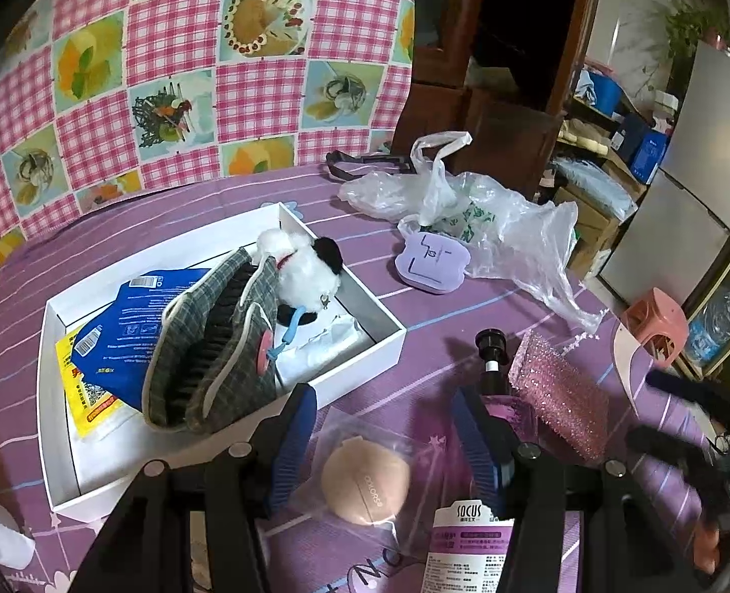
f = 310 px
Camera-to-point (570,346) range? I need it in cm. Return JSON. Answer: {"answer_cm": 24.8}
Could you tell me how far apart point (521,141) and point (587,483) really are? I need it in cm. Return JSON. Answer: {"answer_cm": 78.8}
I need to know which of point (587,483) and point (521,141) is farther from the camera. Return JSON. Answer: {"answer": "point (521,141)"}
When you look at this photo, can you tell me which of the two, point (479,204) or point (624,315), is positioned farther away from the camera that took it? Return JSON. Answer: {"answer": "point (624,315)"}
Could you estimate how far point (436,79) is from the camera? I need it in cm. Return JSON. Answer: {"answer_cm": 44.9}
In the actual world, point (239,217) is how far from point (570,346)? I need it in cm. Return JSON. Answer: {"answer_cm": 34.5}
